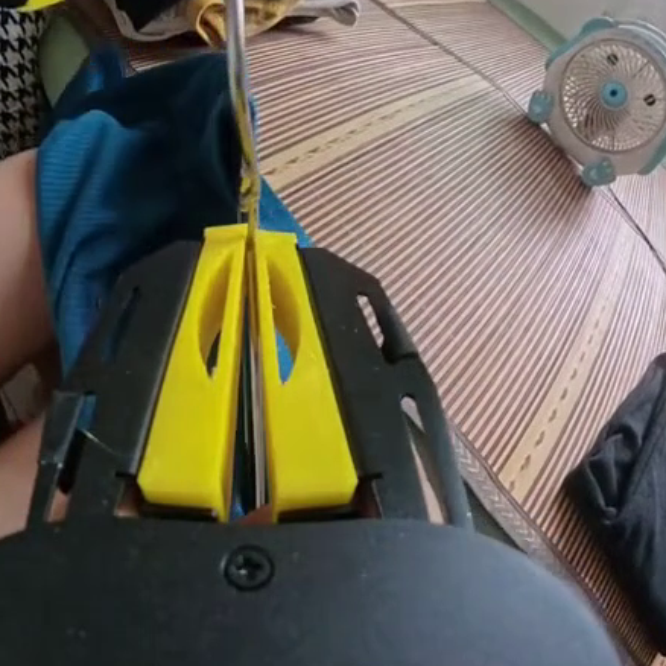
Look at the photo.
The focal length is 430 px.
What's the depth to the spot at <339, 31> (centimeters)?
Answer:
Its depth is about 59.0 cm.
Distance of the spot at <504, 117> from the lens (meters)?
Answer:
About 0.658 m from the camera.
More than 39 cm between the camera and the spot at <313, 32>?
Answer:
Yes.
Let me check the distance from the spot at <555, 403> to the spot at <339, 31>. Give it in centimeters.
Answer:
approx 62.8 cm
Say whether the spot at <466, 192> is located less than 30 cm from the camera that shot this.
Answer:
No.
